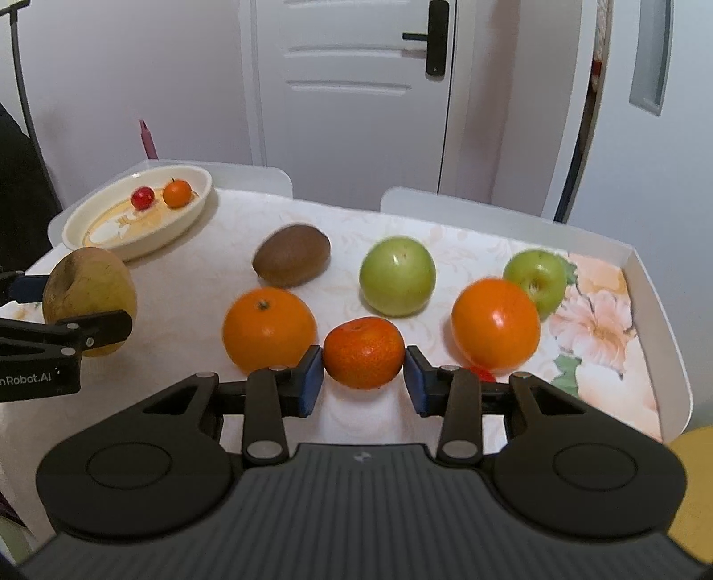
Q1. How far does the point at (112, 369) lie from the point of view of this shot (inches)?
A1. Roughly 7.3 in from the viewpoint.

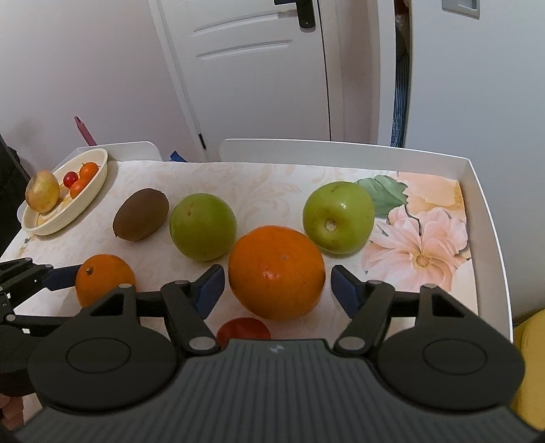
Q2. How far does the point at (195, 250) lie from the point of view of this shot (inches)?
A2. Roughly 7.3 in from the viewpoint.

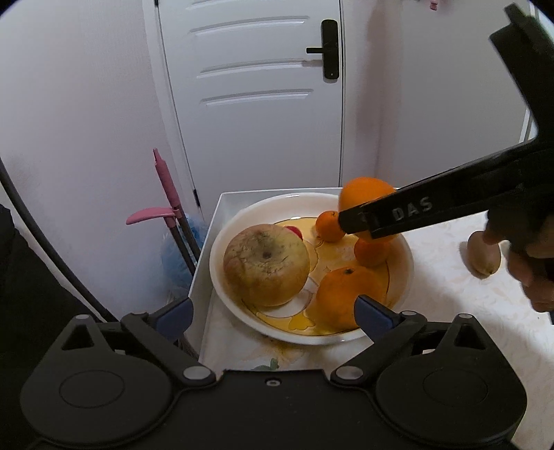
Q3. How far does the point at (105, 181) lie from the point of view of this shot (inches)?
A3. Roughly 26.4 in from the viewpoint.

